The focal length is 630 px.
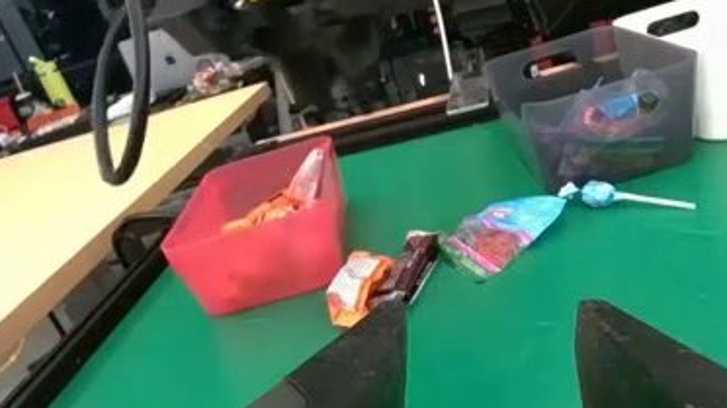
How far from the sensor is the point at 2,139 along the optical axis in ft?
7.546

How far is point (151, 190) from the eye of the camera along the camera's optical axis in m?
0.827

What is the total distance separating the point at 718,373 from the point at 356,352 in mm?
45

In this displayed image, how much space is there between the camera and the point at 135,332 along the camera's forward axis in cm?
51.4

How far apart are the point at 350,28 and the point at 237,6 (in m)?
0.066

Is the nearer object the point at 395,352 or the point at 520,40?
the point at 395,352

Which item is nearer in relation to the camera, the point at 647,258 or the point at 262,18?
the point at 262,18

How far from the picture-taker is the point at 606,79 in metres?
0.632

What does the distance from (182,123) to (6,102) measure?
1886mm

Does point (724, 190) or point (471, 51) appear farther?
point (471, 51)

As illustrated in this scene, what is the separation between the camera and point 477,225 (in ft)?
1.533

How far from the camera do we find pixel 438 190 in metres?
0.587

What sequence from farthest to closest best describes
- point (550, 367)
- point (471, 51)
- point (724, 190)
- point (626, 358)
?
1. point (471, 51)
2. point (724, 190)
3. point (550, 367)
4. point (626, 358)

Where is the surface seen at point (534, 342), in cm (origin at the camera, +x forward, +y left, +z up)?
(34.7, -9.6, -7.8)

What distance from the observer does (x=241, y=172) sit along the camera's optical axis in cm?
61.9

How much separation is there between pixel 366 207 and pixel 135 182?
0.402m

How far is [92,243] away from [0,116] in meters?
2.244

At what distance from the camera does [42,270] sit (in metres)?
0.654

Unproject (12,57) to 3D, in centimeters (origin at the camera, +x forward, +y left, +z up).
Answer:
(267.4, 140.3, 58.7)

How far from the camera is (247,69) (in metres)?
2.292

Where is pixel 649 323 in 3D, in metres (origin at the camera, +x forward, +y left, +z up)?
(0.329, -0.155, -0.065)

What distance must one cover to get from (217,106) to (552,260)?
92.4 cm

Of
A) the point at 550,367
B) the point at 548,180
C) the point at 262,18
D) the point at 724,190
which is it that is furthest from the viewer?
the point at 548,180
